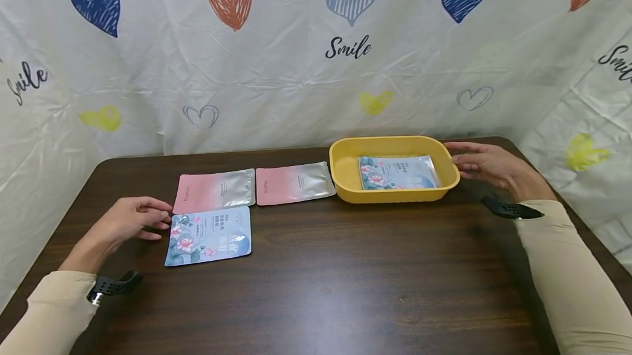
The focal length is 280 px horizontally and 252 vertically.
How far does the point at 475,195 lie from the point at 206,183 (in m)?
0.577

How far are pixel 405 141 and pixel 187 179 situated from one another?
493mm

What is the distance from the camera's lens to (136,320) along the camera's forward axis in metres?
0.441

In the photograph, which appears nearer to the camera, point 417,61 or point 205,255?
point 205,255

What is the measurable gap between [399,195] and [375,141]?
5.93 inches

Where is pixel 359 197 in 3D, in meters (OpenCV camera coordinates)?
(0.086, 0.044, 0.569)

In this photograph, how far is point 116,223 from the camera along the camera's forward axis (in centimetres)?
43.9

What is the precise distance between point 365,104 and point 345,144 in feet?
0.365

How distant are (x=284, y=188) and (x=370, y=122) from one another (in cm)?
27.9

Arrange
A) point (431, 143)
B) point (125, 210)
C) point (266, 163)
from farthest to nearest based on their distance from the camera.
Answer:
point (266, 163)
point (431, 143)
point (125, 210)

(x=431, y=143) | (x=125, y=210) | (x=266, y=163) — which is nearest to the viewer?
(x=125, y=210)

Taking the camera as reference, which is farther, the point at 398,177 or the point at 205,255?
the point at 398,177

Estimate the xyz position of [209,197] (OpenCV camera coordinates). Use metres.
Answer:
(-0.224, 0.046, 0.595)

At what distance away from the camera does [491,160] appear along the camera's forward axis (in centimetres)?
49.5

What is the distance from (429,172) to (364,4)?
38.2cm

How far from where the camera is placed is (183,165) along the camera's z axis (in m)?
0.660

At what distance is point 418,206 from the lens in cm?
59.0

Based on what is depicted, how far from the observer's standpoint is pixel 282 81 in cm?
55.7

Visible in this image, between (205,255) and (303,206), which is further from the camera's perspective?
(303,206)

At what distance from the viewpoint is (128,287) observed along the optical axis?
424 mm

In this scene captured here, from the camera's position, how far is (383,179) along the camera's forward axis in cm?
60.9

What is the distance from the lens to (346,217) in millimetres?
566

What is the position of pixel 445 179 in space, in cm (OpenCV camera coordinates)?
(26.7, 0.4, 59.4)
